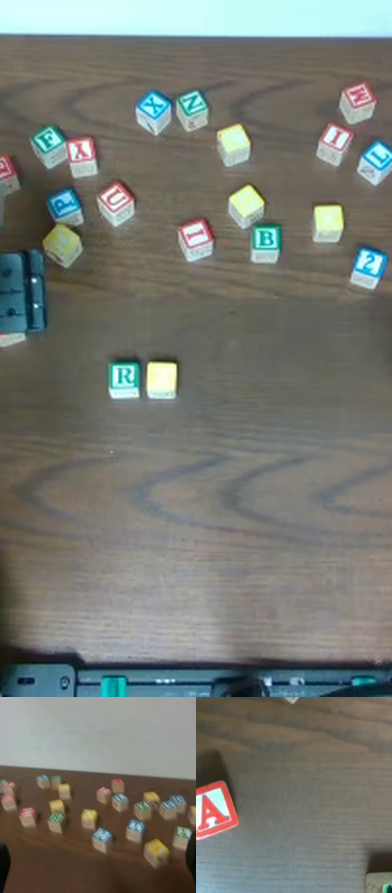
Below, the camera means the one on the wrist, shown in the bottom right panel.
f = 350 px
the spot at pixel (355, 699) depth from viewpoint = 25.9 cm.
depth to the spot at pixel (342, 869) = 26.0 cm.
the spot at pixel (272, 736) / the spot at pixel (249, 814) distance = 5.9 cm.
